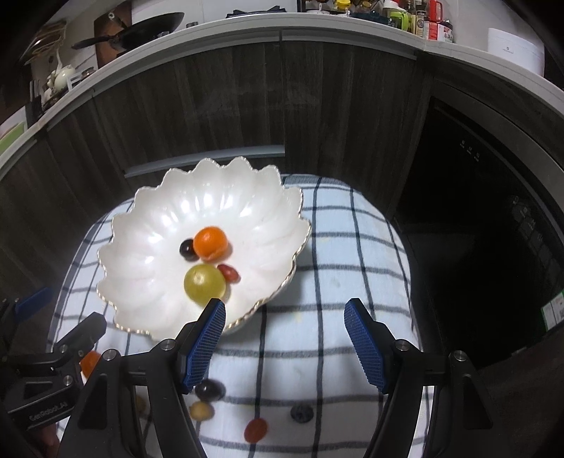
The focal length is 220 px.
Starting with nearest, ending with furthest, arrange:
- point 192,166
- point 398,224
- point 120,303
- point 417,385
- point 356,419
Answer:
point 417,385
point 356,419
point 120,303
point 192,166
point 398,224

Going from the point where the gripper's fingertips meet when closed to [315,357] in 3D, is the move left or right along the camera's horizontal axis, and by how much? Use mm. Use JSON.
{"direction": "right", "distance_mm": 30}

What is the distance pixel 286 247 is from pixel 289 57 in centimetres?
46.1

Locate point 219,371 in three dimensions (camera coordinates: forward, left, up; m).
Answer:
(0.191, 0.069, -0.135)

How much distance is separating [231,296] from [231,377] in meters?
0.094

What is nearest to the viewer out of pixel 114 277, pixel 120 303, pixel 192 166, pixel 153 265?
pixel 120 303

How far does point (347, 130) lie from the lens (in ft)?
1.742

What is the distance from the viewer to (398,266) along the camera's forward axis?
0.261m

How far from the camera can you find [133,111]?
16.99 inches

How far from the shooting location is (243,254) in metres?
0.279

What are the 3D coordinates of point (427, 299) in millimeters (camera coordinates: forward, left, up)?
(525, -420, -169)

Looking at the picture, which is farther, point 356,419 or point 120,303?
point 120,303

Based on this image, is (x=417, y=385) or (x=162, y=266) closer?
(x=417, y=385)

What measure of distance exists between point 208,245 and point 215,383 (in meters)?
0.156

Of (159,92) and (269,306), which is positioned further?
(159,92)

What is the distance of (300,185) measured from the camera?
1.207 ft

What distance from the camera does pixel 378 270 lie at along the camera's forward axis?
255mm

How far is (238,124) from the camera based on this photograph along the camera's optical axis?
0.518 m

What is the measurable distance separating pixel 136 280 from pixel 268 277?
18.3cm

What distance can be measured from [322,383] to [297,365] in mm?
32

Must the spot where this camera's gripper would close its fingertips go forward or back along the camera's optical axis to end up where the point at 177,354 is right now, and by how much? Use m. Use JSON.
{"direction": "back", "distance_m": 0.062}

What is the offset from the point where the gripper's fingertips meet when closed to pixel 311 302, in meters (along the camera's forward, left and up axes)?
(0.109, -0.028, -0.031)

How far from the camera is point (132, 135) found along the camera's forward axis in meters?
0.491

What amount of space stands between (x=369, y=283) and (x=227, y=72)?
0.548 meters

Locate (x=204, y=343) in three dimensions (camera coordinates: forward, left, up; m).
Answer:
(0.081, 0.034, -0.043)

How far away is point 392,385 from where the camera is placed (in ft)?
0.176

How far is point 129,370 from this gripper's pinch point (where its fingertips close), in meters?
0.096
